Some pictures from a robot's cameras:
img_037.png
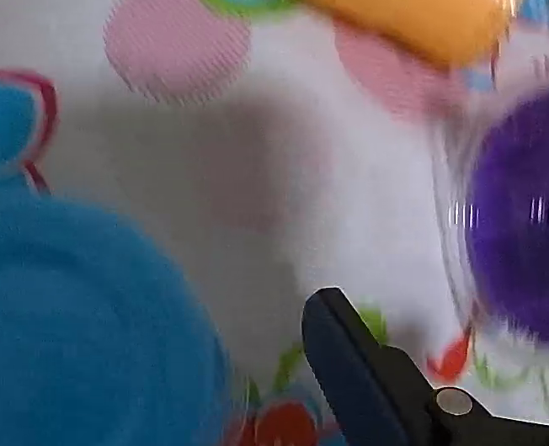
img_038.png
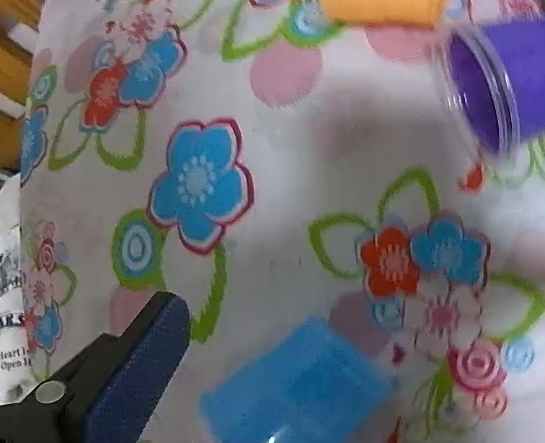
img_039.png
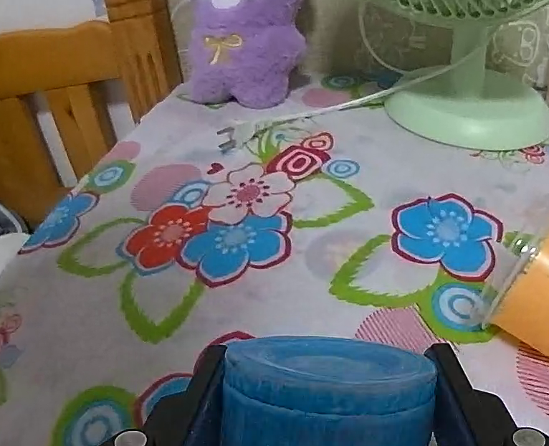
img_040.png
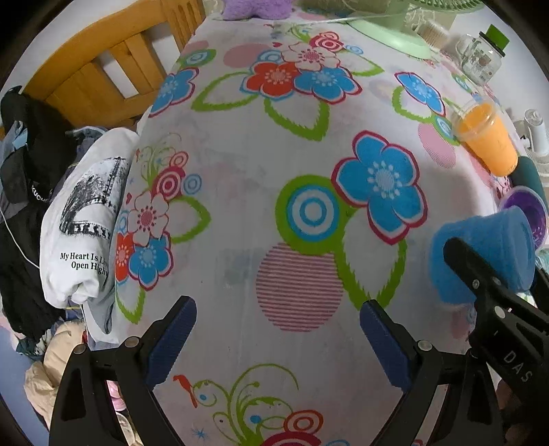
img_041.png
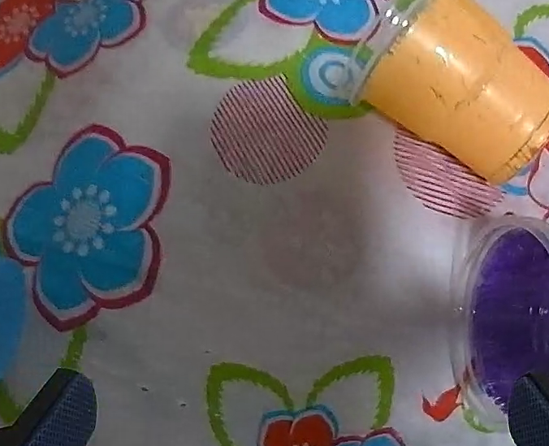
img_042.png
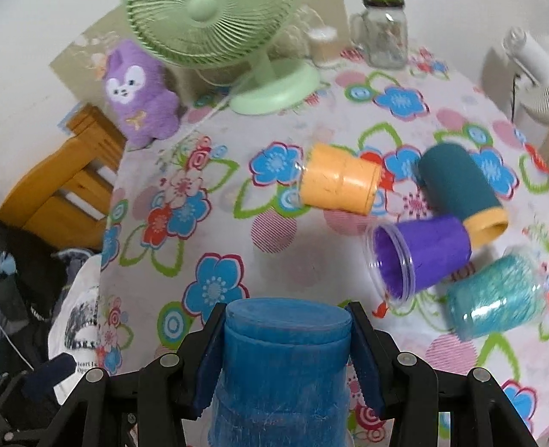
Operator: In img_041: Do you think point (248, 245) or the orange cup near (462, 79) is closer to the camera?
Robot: the orange cup near (462, 79)
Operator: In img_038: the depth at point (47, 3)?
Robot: around 49.3 cm
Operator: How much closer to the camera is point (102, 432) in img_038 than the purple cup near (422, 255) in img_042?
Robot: 9.3 cm
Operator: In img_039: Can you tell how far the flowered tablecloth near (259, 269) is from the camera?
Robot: around 27.0 cm
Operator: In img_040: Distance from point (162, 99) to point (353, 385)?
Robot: around 32.2 cm
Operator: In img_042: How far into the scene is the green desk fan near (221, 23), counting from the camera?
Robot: around 24.0 cm
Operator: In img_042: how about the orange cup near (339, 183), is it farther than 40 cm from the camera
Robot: no
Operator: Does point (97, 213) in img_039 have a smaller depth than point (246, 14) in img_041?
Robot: no
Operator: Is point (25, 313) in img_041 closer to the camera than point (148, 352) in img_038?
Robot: no
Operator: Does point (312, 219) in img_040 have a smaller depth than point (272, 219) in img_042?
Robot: yes
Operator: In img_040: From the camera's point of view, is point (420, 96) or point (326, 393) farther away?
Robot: point (420, 96)
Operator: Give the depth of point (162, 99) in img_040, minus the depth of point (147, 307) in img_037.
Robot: 10.2 cm
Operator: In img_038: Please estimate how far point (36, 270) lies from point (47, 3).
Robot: around 36.3 cm
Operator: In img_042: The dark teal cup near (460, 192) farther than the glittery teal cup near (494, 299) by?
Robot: around 5.8 cm
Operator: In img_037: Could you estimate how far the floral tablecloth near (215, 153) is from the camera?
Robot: around 16.4 cm
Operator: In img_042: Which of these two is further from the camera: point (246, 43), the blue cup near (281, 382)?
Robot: point (246, 43)
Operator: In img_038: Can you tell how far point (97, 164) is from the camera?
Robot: around 35.3 cm
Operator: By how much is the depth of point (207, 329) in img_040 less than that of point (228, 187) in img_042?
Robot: 22.4 cm
